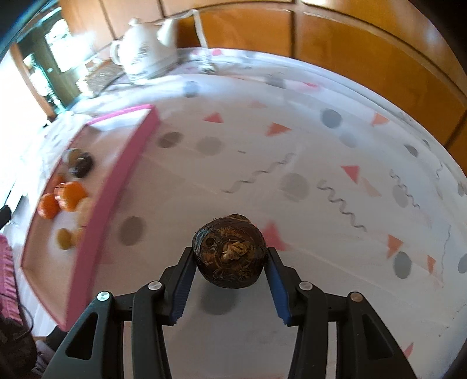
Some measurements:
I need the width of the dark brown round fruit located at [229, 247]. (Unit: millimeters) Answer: About 44mm.
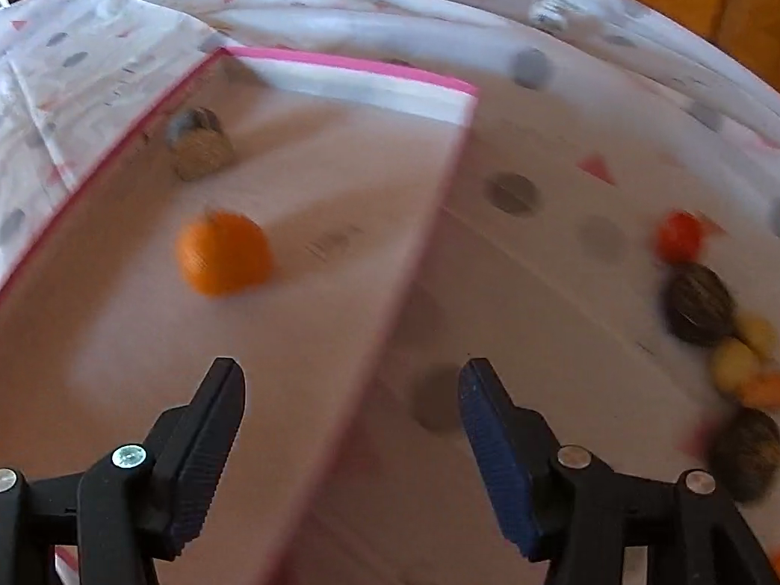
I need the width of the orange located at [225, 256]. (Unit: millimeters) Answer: About 41mm.
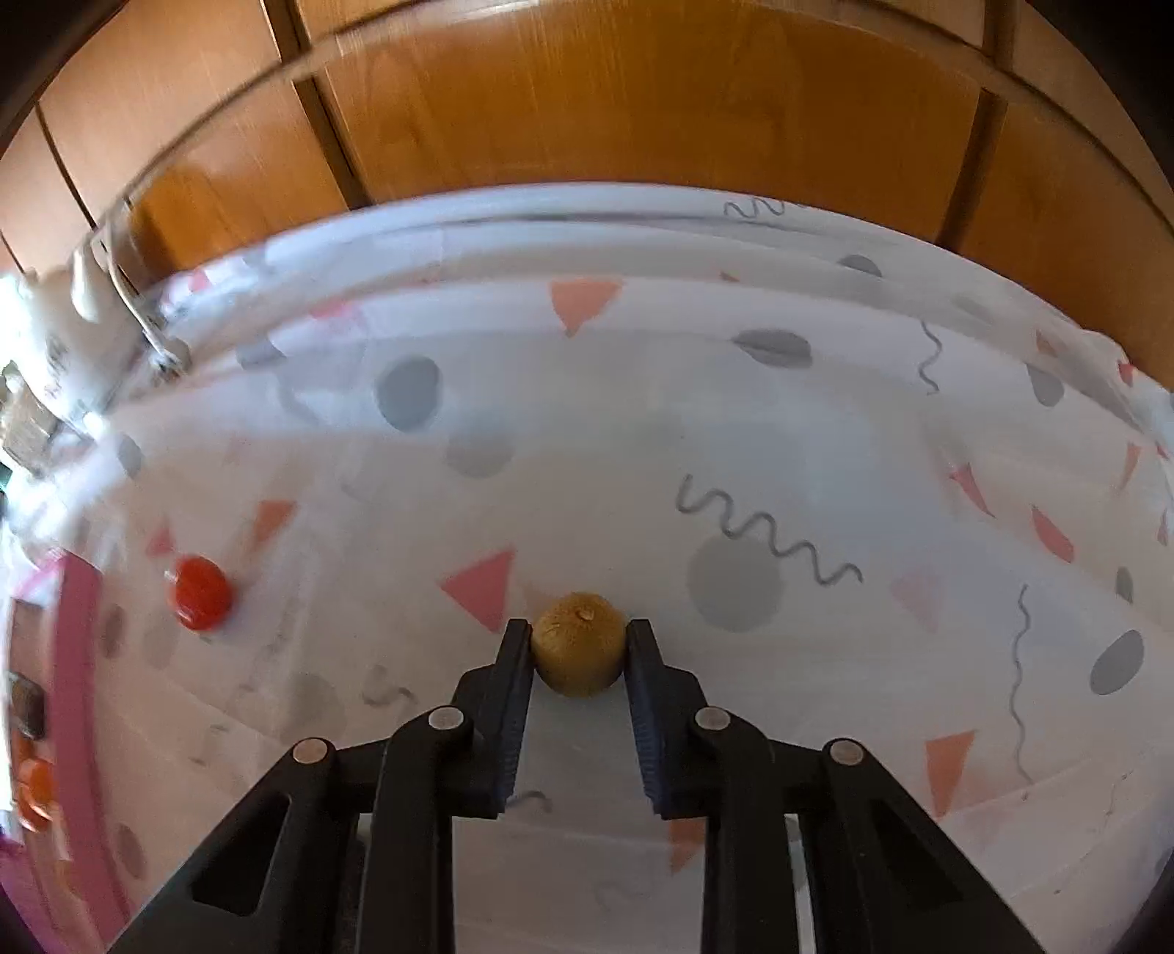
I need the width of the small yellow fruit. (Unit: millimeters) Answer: About 24mm.
